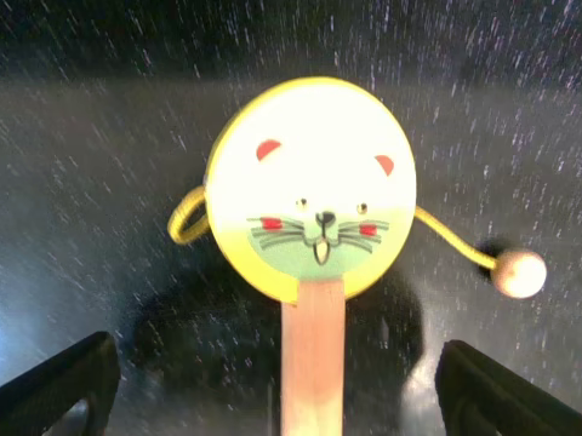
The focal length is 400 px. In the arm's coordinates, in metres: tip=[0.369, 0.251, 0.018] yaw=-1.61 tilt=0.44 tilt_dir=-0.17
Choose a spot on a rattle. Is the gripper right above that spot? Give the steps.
Rattle: pixel (306, 194)
Where the gripper would land: (279, 343)
Gap right in the image ≈ 0.004 m
Gap up in the image ≈ 0.037 m
Image right, in the arm's axes = (cos(yaw), sin(yaw)) = (cos(-1.61), sin(-1.61)) = (-0.039, -0.999)
Image up, in the arm's axes = (-sin(yaw), cos(yaw)) = (0.999, -0.039)
Move = gap right * image right + gap up * image up = 0.004 * (-0.039, -0.999) + 0.037 * (0.999, -0.039) = (0.037, -0.005) m
Goal = tip + move = (0.369, 0.251) + (0.037, -0.005) = (0.406, 0.246) m
Distance to move = sqrt(0.037^2 + (-0.005)^2) = 0.037 m
Lined up (within 0.02 m)? 0.037 >= 0.02, so no
